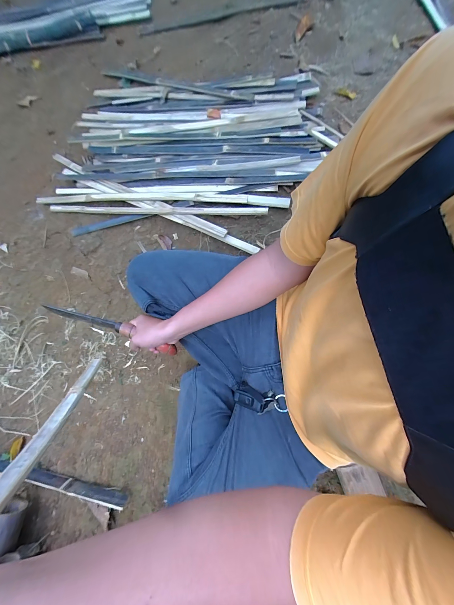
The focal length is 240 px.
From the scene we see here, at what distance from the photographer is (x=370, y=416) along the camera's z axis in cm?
22.3

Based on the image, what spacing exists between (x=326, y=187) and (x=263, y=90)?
3.590ft

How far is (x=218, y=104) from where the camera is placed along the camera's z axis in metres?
1.050

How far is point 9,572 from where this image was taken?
0.196m

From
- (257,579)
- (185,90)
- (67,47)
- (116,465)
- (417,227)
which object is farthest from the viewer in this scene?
(67,47)

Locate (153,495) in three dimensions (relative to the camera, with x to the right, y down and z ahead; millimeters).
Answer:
(-213, 556, 692)

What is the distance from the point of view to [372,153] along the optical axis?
0.207 metres

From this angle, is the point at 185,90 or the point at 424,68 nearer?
the point at 424,68

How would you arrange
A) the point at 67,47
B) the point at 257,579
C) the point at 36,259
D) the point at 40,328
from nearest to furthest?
1. the point at 257,579
2. the point at 40,328
3. the point at 36,259
4. the point at 67,47

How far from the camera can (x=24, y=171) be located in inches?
44.21

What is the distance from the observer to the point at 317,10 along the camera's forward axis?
1.272 meters

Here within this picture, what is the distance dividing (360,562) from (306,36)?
6.333ft

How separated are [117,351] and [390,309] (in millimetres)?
824

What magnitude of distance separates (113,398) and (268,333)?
59.2 cm

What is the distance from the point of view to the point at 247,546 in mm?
229

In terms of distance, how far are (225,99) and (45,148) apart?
92.0 centimetres

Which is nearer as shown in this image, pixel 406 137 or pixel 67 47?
pixel 406 137

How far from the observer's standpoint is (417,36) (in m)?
1.132

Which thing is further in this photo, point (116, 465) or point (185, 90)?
point (185, 90)

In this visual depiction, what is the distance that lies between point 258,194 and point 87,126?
0.898 metres

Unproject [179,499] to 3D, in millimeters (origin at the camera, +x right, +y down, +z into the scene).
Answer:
(-95, 396, 482)

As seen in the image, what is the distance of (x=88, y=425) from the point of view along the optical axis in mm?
756

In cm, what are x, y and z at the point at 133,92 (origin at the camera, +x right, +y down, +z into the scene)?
(-49.8, -112.1, 123.9)
